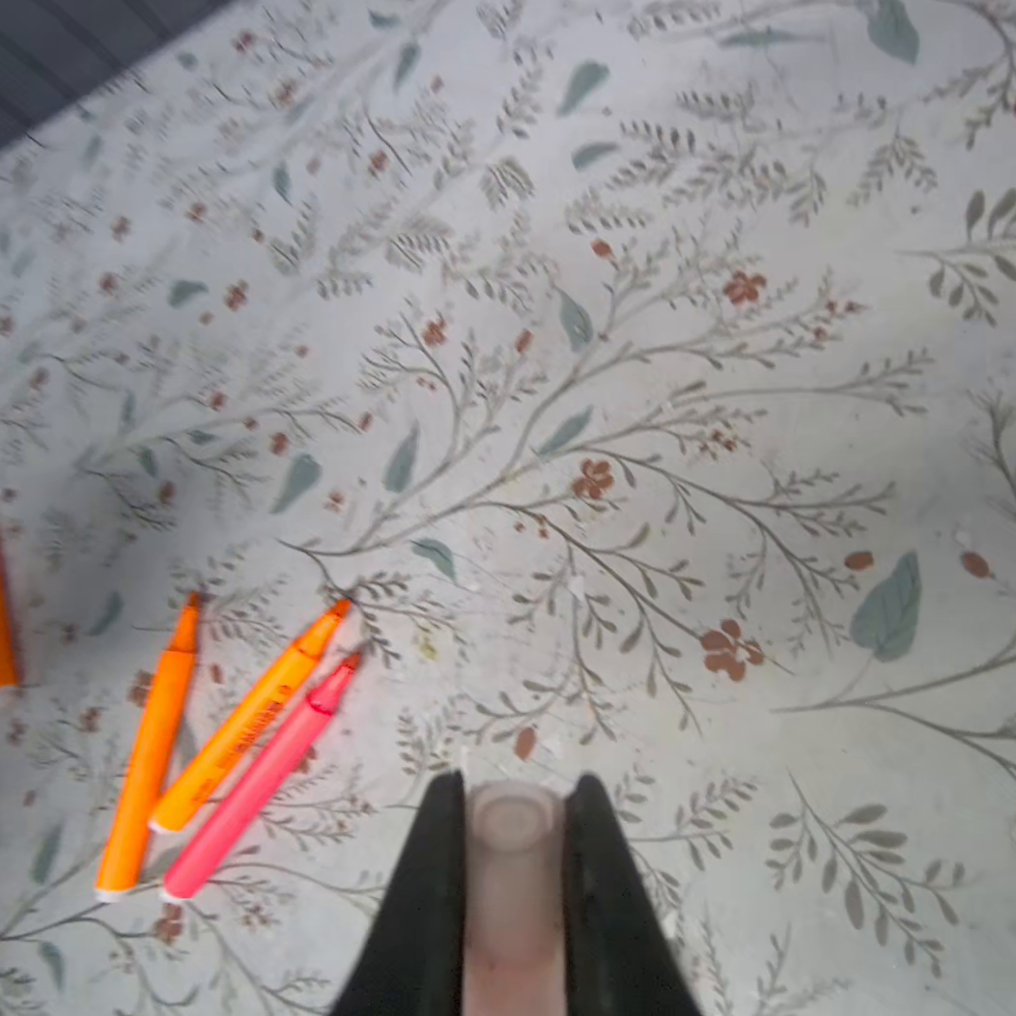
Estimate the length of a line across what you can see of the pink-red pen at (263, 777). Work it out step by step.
Physical size ≈ 11.9 cm
Edge pixels: (170, 900), (357, 654)
Size in pixels = √((357 - 170)² + (900 - 654)²) = 309 px
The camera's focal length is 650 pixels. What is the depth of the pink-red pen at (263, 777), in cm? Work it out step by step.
Depth = focal length · physical size / size in pixels = 650 · 11.9 / 309 = 25.0 cm
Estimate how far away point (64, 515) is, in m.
0.381
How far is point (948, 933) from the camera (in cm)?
17.5
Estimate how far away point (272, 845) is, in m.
0.265
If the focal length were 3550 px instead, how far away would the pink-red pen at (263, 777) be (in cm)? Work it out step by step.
Depth = focal length · physical size / size in pixels = 3550 · 11.9 / 309 = 136.7 cm
